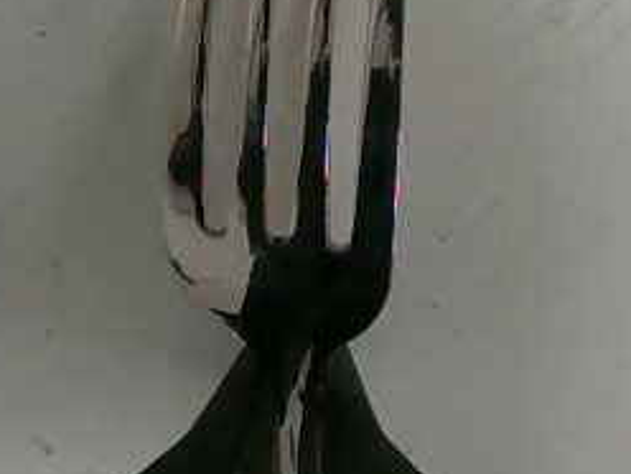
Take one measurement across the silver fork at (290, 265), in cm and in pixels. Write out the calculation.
True span ~ 2.9 cm
Endpoints: (169, 256), (390, 273)
Span in the image = sqrt((390 - 169)**2 + (273 - 256)**2) = 222 px
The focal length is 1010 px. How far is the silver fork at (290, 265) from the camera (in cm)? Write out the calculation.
Distance = focal length * true span / span in the image = 1010 * 2.9 / 222 = 13.2 cm
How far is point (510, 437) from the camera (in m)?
0.167
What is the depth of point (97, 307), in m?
0.147
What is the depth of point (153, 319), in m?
0.149
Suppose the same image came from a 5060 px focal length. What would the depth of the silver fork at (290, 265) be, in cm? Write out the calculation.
Distance = focal length * true span / span in the image = 5060 * 2.9 / 222 = 66.1 cm
